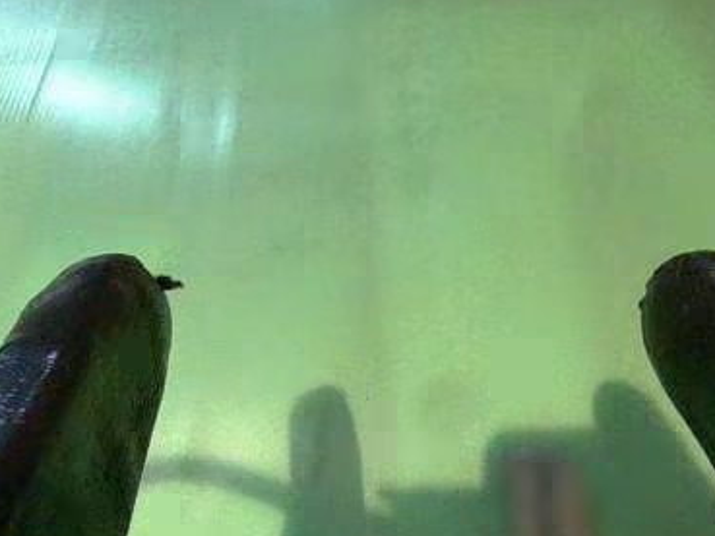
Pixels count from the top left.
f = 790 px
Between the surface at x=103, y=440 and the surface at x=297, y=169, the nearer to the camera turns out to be the surface at x=103, y=440.
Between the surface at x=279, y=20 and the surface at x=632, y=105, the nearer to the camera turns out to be the surface at x=632, y=105.
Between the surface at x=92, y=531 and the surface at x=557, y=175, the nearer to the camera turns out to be the surface at x=92, y=531.
